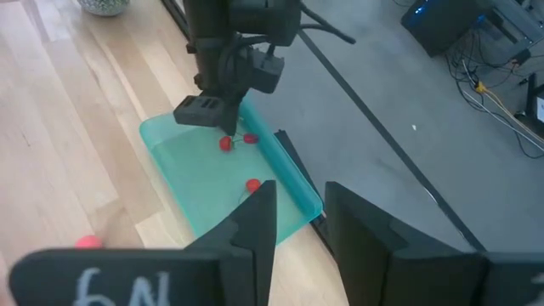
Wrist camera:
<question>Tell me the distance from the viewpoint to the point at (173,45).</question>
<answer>Maybe 56.7 cm.</answer>
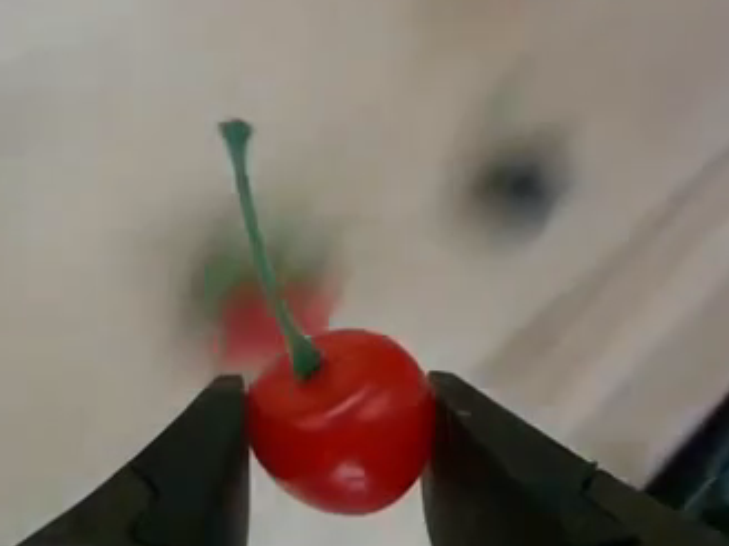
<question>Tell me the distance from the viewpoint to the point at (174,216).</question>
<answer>Maybe 17.9 cm.</answer>
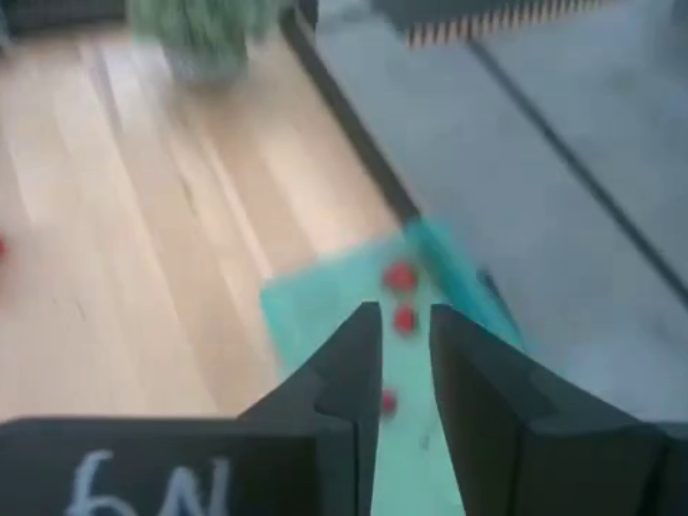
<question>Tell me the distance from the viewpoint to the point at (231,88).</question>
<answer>Maybe 56.2 cm.</answer>
